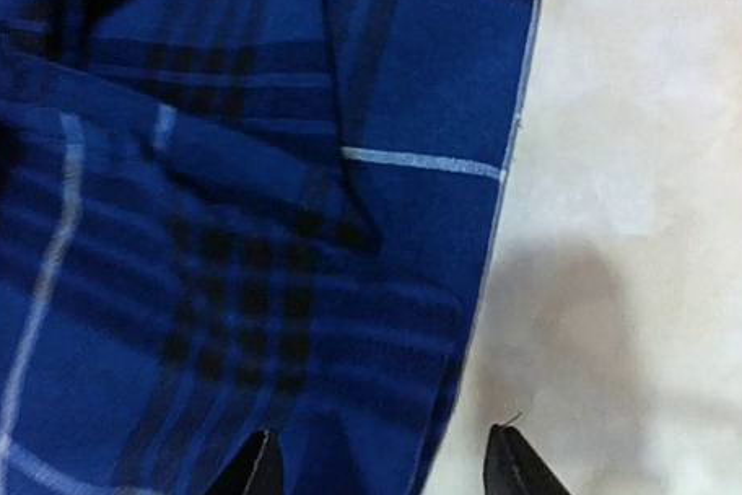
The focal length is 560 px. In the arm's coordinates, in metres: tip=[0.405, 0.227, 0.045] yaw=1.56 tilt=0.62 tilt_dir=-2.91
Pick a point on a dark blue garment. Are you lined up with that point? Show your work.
Dark blue garment: at (191, 70)
Going straight down, the gripper lands at: (399, 426)
Offset right in the image ~ -0.050 m
Offset up in the image ~ 0.084 m
Image right, in the arm's axes = (cos(yaw), sin(yaw)) = (cos(1.56), sin(1.56)) = (0.011, 1.000)
Image up, in the arm's axes = (-sin(yaw), cos(yaw)) = (-1.000, 0.011)
Move = offset right * image right + offset up * image up = -0.050 * (0.011, 1.000) + 0.084 * (-1.000, 0.011) = (-0.085, -0.049) m
Target = tip + move = (0.405, 0.227) + (-0.085, -0.049) = (0.320, 0.178) m
Length of the move = sqrt((-0.085)**2 + (-0.049)**2) = 0.098 m
Lined up (within 0.02 m)? 0.098 >= 0.02, so no
